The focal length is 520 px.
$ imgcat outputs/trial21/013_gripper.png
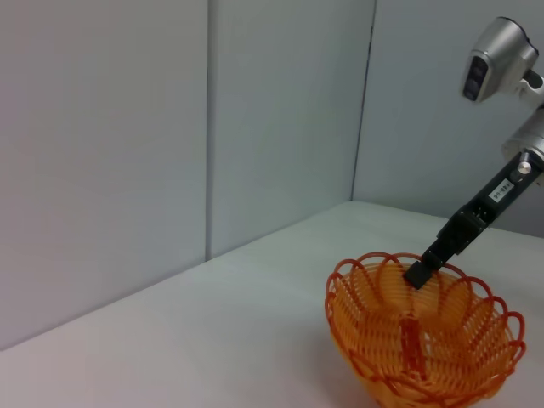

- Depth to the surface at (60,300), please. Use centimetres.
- 45.0 cm
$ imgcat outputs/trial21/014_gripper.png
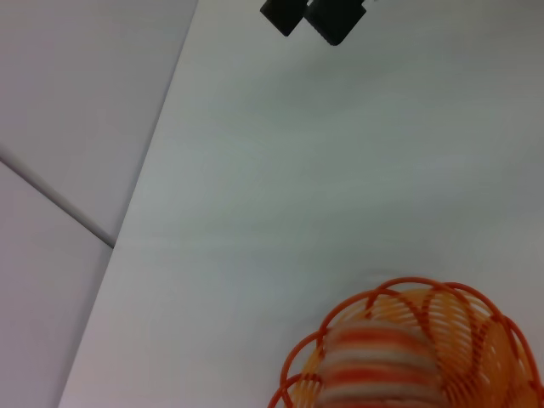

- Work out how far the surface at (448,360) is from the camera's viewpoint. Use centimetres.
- 27.0 cm
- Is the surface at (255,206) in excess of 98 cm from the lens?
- No
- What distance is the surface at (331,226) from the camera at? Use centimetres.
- 36.8 cm
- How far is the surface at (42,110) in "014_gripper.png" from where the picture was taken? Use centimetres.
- 39.2 cm
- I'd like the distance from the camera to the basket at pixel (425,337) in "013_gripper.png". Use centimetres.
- 42.2 cm
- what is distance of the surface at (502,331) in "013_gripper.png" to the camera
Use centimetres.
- 39.1 cm
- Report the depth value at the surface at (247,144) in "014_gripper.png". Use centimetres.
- 45.1 cm
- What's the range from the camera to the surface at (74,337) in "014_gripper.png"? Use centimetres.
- 40.1 cm
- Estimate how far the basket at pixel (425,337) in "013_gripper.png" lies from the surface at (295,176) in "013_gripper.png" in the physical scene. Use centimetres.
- 37.0 cm
